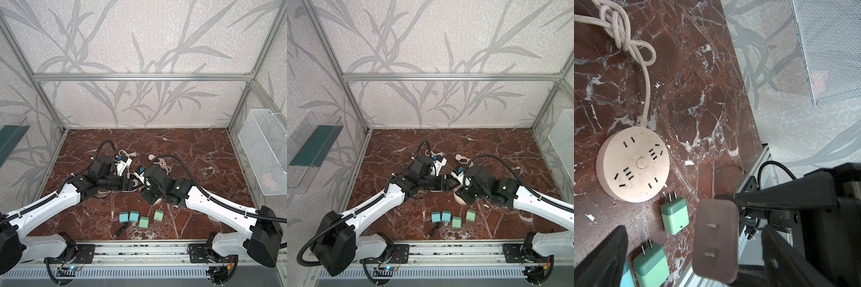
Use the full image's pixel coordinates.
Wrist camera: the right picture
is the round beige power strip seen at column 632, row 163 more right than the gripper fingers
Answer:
No.
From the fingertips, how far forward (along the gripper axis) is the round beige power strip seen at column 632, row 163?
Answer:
About 0.128 metres.
